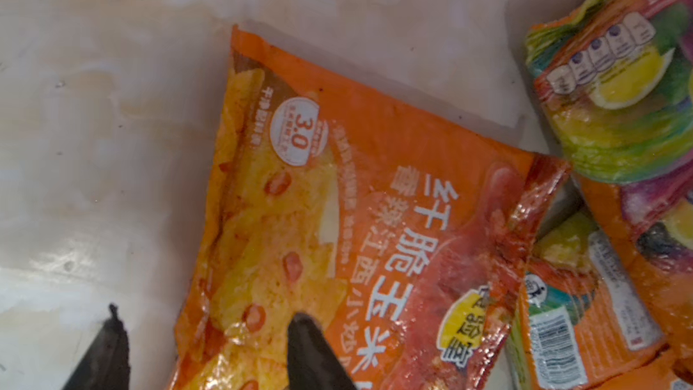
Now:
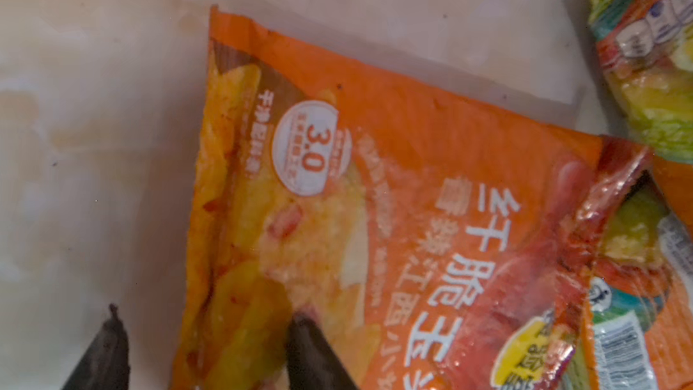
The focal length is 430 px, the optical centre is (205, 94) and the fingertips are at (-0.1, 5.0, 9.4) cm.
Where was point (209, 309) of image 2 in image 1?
[218, 245]
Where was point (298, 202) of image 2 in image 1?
[287, 170]
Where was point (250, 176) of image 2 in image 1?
[253, 147]
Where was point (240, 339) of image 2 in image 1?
[240, 266]
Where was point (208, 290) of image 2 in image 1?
[218, 230]
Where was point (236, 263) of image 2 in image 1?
[240, 210]
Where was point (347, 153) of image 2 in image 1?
[324, 137]
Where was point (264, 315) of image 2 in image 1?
[259, 252]
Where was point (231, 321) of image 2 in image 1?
[234, 252]
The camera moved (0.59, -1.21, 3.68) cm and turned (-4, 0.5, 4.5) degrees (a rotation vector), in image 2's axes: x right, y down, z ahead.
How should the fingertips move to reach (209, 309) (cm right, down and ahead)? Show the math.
Match in image 1: (218, 245)
Lens distortion: small
Corrected for the turn = (218, 245) rotated by (4, -0.5, -4.5) degrees = (224, 211)
Shift in y = 211 - 309 = -98 px
Pixels from centre = 211 - 94 = 117 px
Depth = (focal length * move down - pixels from centre * move ahead) / shift = (430 * (-1.21) - 117 * 3.68) / (-98) = (-520.3 - 430.56) / (-98) = -950.86 / (-98) = 9.7 cm
Right of the camera: about 0.1 cm
Down from the camera: about 4.6 cm
Offset = (right, down, depth) - fingertips = (0.1, 4.6, 9.7) - (-0.1, 5.0, 9.4) = (0.2, -0.4, 0.3) cm
Between the fingers? yes
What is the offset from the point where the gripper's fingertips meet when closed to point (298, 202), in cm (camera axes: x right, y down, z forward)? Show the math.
Match in image 1: (287, 170)
Lens distortion: small
Corrected for the turn = (287, 170) rotated by (4, -0.5, -4.5) degrees = (287, 133)
Shift in y = 133 - 202 = -69 px
Pixels from centre = 133 - 94 = 39 px
Depth = (focal length * move down - pixels from centre * move ahead) / shift = (430 * (-1.21) - 39 * 3.68) / (-69) = (-520.3 - 143.52) / (-69) = -663.82 / (-69) = 9.6 cm
Right of the camera = (x - centre x) * depth / focal length = (298 - 205) * 9.6 / 430 = 2.1 cm
Down from the camera = (y - centre y) * depth / focal length = (202 - 94) * 9.6 / 430 = 2.4 cm
Offset = (right, down, depth) - fingertips = (2.1, 2.4, 9.6) - (-0.1, 5.0, 9.4) = (2.2, -2.6, 0.2) cm
Between the fingers? no
